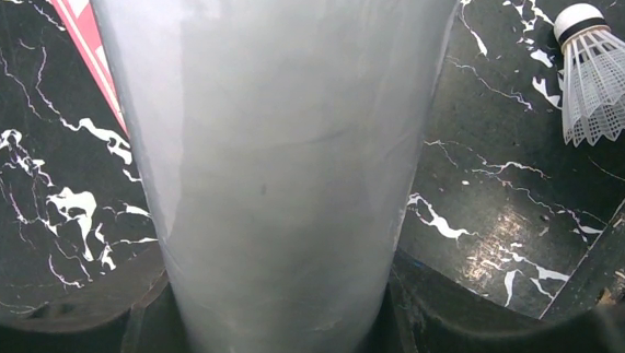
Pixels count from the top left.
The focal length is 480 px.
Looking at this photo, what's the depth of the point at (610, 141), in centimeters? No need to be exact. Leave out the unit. 30
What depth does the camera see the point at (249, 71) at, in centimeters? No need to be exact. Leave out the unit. 6
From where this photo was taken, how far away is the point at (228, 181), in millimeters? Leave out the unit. 72
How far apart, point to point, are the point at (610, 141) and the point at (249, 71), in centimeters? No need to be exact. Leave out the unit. 30
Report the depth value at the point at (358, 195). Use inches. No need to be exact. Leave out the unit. 3
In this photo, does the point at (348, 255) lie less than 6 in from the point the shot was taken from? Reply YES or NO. YES
